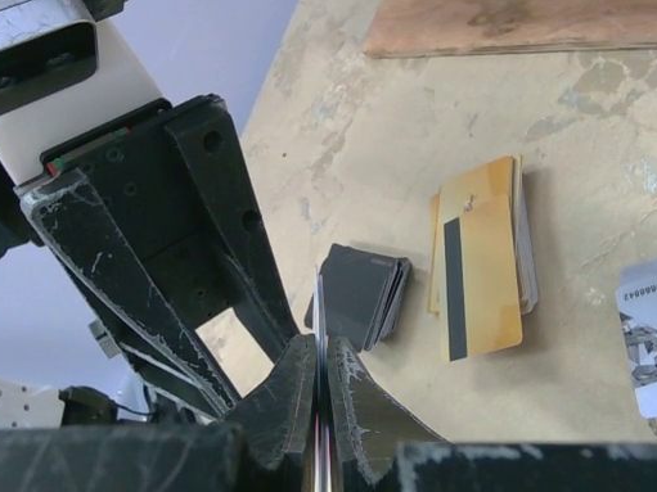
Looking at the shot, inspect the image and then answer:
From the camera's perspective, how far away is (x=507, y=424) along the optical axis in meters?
0.284

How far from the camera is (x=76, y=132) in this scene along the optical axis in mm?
189

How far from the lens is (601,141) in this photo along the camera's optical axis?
0.291m

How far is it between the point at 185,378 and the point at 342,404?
13.6 cm

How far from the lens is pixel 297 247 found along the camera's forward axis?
546mm

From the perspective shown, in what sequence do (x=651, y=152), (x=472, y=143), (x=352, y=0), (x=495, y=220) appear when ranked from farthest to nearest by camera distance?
1. (x=352, y=0)
2. (x=472, y=143)
3. (x=495, y=220)
4. (x=651, y=152)

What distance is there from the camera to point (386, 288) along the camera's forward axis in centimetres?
36.8

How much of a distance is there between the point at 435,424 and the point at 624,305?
0.140 metres

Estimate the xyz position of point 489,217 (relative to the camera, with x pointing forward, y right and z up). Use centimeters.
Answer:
(30.9, 8.9, 1.6)

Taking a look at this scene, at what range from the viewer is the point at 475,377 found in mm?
311

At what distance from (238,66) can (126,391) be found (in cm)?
50.5

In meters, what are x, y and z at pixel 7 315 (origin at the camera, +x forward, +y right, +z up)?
(0.792, -0.458, -0.099)

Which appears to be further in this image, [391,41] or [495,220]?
[391,41]

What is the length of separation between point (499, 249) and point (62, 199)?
0.212 m

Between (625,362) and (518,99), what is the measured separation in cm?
18.1

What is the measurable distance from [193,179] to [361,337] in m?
0.204

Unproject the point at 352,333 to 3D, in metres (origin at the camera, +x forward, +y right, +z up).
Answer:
(0.379, 0.017, -0.059)

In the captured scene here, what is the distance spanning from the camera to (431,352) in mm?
347

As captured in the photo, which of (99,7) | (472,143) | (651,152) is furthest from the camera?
(472,143)

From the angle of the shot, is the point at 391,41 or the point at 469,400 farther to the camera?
the point at 391,41

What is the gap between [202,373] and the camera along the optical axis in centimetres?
19.6

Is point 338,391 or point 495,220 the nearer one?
point 338,391

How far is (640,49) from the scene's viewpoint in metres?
0.287
